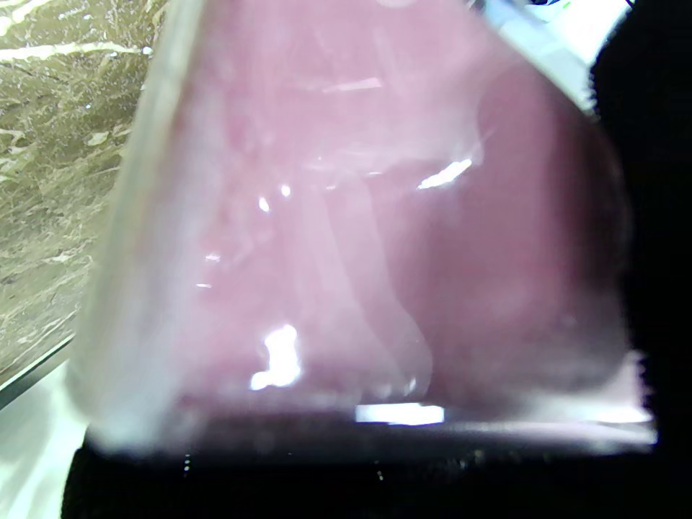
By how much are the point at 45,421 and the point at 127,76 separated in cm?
49.3

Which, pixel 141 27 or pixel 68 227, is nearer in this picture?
pixel 141 27

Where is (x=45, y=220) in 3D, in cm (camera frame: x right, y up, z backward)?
(-21.2, 2.7, -26.9)

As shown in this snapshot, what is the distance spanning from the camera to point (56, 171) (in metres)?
0.241

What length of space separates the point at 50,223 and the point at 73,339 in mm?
283

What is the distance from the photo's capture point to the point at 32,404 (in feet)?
1.630

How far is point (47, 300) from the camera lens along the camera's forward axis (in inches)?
14.16

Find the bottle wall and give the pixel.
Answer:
(354, 217)

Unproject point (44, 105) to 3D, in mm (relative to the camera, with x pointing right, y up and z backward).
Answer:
(-158, 80, -198)

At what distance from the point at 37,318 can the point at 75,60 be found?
293 millimetres

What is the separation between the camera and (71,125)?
0.221 metres

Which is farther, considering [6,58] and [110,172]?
[110,172]

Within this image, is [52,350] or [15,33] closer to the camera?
[15,33]

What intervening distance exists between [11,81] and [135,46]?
0.217 ft

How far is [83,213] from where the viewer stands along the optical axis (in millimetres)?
298

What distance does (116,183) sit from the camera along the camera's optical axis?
30.1 centimetres

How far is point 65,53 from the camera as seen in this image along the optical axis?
0.604 feet

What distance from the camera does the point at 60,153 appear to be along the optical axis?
23.2cm
